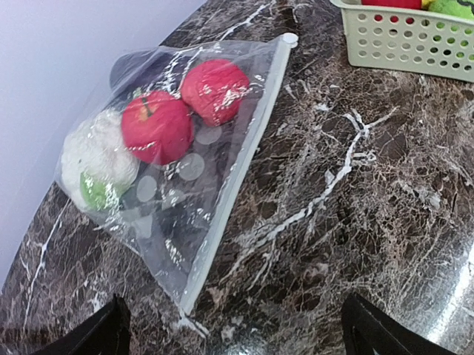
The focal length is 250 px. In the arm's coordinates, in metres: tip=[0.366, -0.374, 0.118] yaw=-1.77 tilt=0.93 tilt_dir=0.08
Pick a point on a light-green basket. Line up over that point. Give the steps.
Light-green basket: at (417, 41)
Where the gripper would land: (282, 302)
Offset right in the picture ~ 0.166 m
Offset up in the picture ~ 0.194 m
Picture right, in the arm's axes = (cos(yaw), sin(yaw)) = (cos(-1.77), sin(-1.77)) = (-0.198, -0.980)
Picture up, in the arm's axes = (-sin(yaw), cos(yaw)) = (0.980, -0.198)
Move = offset right * picture right + offset up * picture up = 0.166 * (-0.198, -0.980) + 0.194 * (0.980, -0.198) = (0.157, -0.201) m
New position = tip + move = (0.366, -0.374) + (0.157, -0.201) = (0.523, -0.575) m
Distance to move = sqrt(0.157**2 + (-0.201)**2) = 0.255 m
Lined up before the move (within 0.02 m)? 0.255 >= 0.02, so no
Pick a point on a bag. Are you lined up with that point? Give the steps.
Bag: at (157, 155)
Where the gripper would land: (282, 302)
Offset right in the picture ~ -0.099 m
Offset up in the picture ~ 0.132 m
Picture right, in the arm's axes = (cos(yaw), sin(yaw)) = (cos(-1.77), sin(-1.77)) = (-0.198, -0.980)
Picture up, in the arm's axes = (-sin(yaw), cos(yaw)) = (0.980, -0.198)
Move = offset right * picture right + offset up * picture up = -0.099 * (-0.198, -0.980) + 0.132 * (0.980, -0.198) = (0.149, 0.071) m
New position = tip + move = (0.366, -0.374) + (0.149, 0.071) = (0.515, -0.303) m
Distance to move = sqrt(0.149**2 + 0.071**2) = 0.165 m
Lined up (within 0.02 m)? 0.165 >= 0.02, so no
